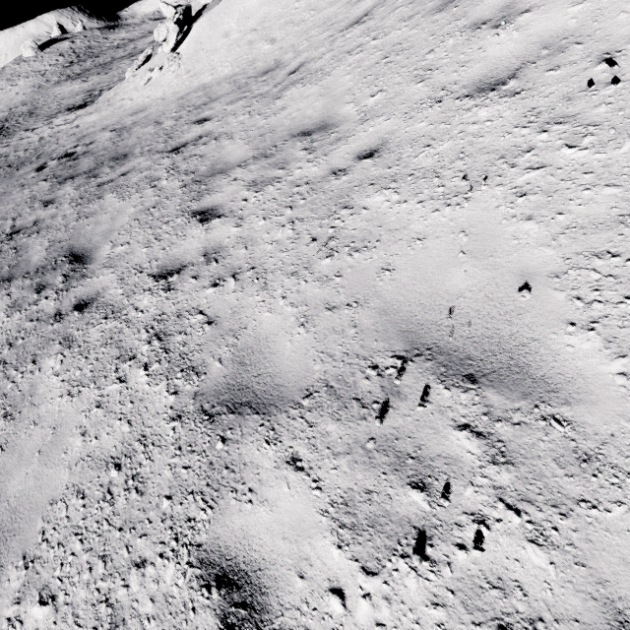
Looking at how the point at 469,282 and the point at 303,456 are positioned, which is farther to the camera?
the point at 469,282

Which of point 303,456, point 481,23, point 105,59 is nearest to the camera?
point 303,456

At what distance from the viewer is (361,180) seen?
11.5 ft

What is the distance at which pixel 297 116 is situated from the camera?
16.8 ft

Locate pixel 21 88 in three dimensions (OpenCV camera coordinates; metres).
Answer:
(-43.73, -33.76, 46.88)

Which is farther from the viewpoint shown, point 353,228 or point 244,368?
point 353,228

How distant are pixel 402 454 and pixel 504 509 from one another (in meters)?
0.55

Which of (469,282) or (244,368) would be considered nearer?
(469,282)

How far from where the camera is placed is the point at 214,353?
2.88 metres

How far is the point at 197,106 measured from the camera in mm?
7934

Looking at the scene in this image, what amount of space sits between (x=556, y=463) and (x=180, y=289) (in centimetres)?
359

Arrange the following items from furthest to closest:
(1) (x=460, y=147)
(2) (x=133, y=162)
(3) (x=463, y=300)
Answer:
(2) (x=133, y=162) > (1) (x=460, y=147) > (3) (x=463, y=300)

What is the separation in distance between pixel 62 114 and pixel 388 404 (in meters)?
29.6

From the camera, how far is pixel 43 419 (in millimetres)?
3172

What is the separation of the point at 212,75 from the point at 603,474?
1181cm

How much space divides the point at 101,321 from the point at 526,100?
5.10m

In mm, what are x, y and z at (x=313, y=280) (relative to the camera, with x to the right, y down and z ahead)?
(-14, -330, 2975)

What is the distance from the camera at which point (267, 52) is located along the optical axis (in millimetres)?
8164

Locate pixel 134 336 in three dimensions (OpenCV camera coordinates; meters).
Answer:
(-1.97, 0.23, 3.43)

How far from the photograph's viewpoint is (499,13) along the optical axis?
3.66 metres

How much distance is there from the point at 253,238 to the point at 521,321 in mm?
2798

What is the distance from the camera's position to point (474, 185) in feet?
9.00

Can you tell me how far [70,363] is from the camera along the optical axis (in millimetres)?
3549
